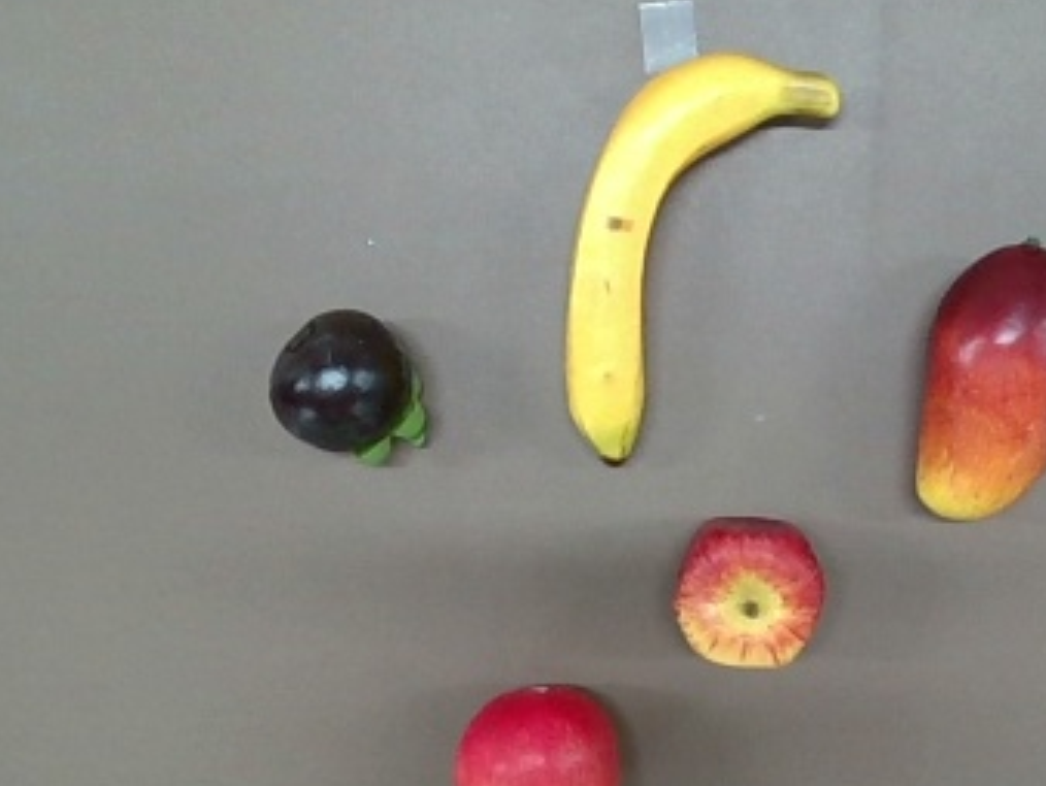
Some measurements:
- Tallying items from right to left across the image, does the uniformly red round fruit seen at [540, 750] get tallied before the apple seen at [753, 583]? Return JSON.
- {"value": "no"}
- Ignoring the half of the frame that the banana is missing from, which half remains to look at, right or left? Return JSON.
- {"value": "right"}
- Which side edge of the image is the uniformly red round fruit seen at [540, 750] not nearer to than the banana, right or left? Return JSON.
- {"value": "right"}
- Suppose the wrist-camera picture is spun 180 degrees. Of the uniformly red round fruit seen at [540, 750] or the apple, which ends up closer to the image's top? Return JSON.
- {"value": "the uniformly red round fruit"}
